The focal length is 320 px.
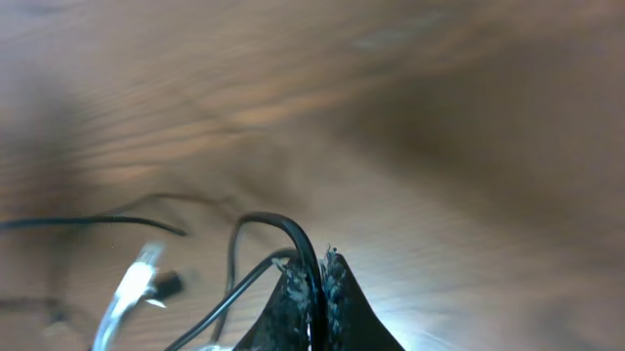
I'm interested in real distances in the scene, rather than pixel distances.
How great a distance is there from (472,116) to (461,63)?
0.044 metres

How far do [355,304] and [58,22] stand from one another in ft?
1.512

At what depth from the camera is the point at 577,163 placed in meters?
0.217

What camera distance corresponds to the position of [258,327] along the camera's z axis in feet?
0.201

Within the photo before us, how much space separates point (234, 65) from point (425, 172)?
19.5 cm

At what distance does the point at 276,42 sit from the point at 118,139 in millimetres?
186

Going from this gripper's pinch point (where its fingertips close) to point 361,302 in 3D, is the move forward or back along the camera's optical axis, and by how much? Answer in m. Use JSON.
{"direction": "back", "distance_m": 0.024}

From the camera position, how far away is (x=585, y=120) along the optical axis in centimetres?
21.9

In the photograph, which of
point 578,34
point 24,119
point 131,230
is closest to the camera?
point 578,34

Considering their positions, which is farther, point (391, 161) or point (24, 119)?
point (24, 119)

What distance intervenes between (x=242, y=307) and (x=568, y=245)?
244mm

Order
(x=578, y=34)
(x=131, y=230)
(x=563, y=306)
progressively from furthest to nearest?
(x=131, y=230) > (x=578, y=34) > (x=563, y=306)

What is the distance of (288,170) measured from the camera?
26.9cm

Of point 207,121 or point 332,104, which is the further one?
point 207,121

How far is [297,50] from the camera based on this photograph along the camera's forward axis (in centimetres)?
28.2

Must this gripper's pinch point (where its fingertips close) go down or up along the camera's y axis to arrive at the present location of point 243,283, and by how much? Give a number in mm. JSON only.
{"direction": "down", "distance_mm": 57}

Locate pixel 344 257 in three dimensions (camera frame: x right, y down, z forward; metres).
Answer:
(0.027, 0.065, 0.246)

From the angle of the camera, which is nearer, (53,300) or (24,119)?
(53,300)

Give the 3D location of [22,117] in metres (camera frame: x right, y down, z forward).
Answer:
(-0.323, -0.064, 0.353)

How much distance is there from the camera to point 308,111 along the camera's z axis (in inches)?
10.72

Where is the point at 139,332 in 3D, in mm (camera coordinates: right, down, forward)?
(-153, 143, 282)

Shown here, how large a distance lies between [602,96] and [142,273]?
393mm

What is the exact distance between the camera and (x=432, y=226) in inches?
9.25

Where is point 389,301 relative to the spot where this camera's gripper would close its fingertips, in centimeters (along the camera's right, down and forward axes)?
(5.9, 6.0, 14.0)

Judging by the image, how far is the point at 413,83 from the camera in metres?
0.253

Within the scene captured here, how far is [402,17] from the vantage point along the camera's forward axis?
0.263m

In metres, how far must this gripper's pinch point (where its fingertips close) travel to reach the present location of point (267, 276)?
0.177
